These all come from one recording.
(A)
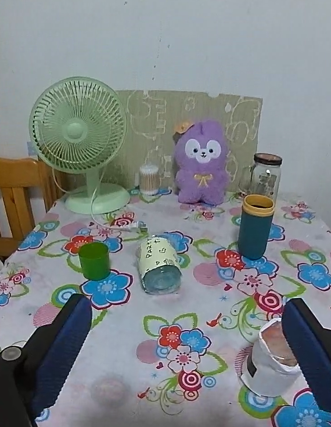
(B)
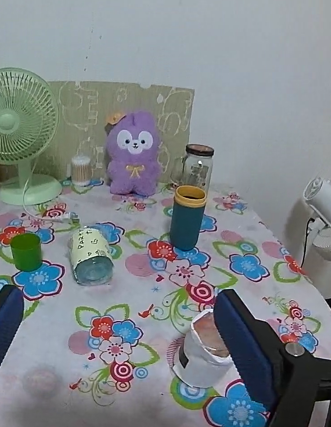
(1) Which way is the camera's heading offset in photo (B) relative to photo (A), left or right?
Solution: right
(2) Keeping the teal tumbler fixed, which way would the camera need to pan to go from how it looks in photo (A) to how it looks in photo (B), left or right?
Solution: right
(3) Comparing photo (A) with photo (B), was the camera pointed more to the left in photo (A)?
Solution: yes
